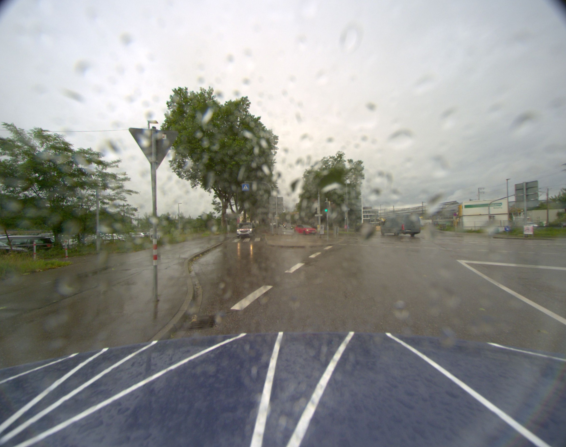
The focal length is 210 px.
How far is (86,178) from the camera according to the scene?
38.3 ft

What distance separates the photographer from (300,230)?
29361mm

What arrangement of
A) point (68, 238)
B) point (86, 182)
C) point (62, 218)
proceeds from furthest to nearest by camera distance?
point (68, 238) → point (86, 182) → point (62, 218)

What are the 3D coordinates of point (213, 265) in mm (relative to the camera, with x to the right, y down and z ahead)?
(-2904, 1748, 8690)

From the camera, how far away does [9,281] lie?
18.6 ft

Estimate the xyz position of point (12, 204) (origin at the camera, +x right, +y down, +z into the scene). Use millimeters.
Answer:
(-12337, -867, 9458)

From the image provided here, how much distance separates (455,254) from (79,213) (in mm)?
20160

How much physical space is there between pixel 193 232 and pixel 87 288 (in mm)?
28627

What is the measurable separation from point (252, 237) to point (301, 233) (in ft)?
26.5

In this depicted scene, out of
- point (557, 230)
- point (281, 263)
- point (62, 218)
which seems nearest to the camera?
point (281, 263)

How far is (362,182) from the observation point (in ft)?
185

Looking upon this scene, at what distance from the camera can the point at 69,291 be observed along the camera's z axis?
16.3 feet

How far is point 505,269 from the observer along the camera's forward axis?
6702 millimetres

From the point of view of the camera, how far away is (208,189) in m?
49.9

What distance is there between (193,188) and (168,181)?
3701cm

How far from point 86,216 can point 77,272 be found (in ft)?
22.9

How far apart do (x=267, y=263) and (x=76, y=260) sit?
923cm

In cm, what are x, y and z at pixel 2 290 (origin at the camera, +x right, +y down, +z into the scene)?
(-718, 171, 526)

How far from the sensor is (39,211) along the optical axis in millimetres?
12011

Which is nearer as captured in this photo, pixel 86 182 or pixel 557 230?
pixel 86 182

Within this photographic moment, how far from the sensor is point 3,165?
10055 millimetres

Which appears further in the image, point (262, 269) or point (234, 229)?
point (234, 229)

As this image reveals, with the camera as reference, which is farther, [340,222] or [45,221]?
[340,222]
